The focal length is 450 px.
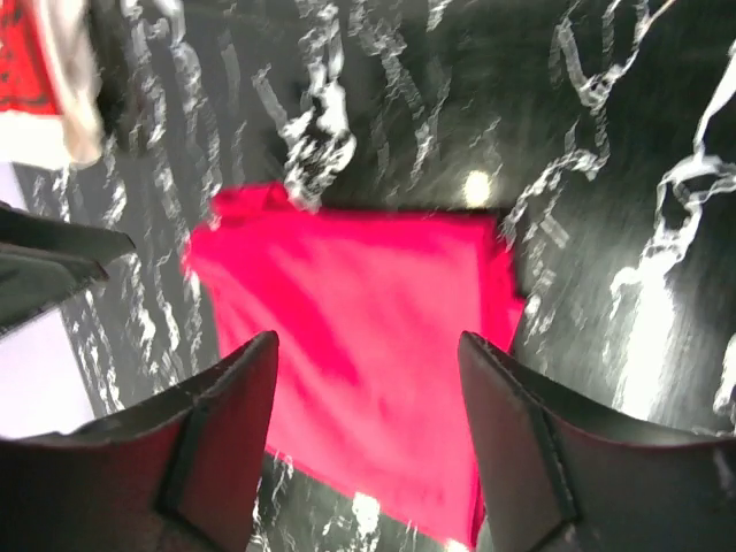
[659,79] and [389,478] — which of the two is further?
[389,478]

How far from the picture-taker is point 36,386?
69.1cm

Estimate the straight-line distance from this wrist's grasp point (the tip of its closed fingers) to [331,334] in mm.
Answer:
157

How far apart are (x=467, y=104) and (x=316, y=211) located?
12.7 cm

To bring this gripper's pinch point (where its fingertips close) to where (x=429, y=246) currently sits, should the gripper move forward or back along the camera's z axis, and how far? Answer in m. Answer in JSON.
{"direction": "forward", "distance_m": 0.093}

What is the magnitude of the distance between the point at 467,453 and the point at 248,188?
244 mm

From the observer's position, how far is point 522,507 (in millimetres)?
87

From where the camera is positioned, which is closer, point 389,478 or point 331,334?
point 331,334

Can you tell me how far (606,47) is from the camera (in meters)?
0.193

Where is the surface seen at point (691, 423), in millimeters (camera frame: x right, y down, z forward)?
(162, 72, 226)

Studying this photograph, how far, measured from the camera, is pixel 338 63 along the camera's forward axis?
10.46 inches

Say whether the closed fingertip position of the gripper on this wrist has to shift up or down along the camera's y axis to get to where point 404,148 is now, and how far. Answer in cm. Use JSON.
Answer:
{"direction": "up", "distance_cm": 9.6}

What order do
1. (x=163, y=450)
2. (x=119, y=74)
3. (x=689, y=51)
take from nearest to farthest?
(x=163, y=450) < (x=689, y=51) < (x=119, y=74)

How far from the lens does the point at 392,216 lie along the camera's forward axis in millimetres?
281

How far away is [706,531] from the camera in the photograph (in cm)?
4.4

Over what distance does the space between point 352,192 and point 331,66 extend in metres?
0.076

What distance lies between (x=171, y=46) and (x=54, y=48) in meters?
0.121

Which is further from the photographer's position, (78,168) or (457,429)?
(78,168)

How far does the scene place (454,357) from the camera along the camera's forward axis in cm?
25.8

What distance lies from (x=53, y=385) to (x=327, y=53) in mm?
723

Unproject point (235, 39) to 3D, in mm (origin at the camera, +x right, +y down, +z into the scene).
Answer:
(-93, -163, 302)

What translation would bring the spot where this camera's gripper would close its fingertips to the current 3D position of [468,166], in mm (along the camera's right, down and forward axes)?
(54, -82, 95)

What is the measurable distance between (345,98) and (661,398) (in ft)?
0.792

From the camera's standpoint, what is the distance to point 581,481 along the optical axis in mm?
63

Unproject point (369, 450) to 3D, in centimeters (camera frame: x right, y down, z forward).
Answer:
(-0.2, 12.5, 33.3)

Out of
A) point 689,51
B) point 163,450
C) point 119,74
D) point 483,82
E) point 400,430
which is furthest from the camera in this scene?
point 119,74

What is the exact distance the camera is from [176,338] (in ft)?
1.602
